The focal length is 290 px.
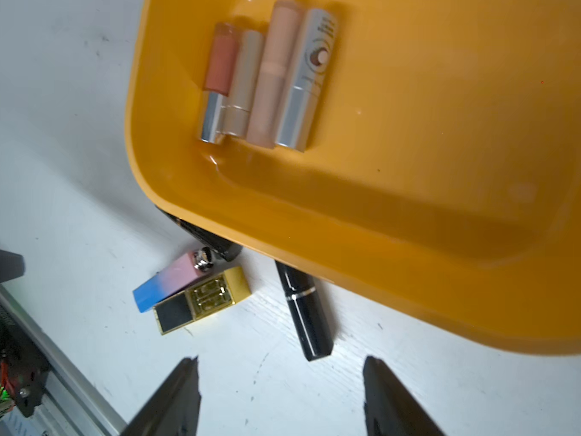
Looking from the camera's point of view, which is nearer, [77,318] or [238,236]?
[238,236]

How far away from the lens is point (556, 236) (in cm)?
14.3

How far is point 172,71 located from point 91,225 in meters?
0.184

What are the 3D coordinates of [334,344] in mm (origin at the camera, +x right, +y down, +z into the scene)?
(28, 77, 191)

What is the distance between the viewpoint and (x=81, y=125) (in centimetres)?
27.7

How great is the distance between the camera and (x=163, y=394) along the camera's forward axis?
0.252 ft

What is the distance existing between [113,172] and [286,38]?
7.76 inches

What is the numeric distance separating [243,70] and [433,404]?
0.221 meters

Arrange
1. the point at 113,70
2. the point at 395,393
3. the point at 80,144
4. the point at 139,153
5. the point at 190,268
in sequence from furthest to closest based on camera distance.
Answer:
the point at 80,144
the point at 113,70
the point at 190,268
the point at 139,153
the point at 395,393

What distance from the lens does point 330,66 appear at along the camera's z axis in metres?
0.181

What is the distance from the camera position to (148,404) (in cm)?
7.2

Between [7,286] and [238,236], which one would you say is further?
[7,286]

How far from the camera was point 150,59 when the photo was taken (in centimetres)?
16.3

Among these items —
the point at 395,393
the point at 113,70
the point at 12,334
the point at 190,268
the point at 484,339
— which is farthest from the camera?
the point at 12,334

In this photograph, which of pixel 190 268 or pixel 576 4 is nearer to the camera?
pixel 576 4

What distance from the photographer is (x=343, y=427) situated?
191 millimetres

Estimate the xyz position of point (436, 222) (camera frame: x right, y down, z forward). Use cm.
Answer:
(8.1, 0.2, 16.4)

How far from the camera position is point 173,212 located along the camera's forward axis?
15.3 centimetres

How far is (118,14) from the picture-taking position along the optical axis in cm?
25.4

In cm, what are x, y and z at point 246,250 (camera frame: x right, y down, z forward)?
(-3.3, 2.3, 21.2)

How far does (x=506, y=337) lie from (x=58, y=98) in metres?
0.403

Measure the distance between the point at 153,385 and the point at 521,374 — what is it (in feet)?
0.876

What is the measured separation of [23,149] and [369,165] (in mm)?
389
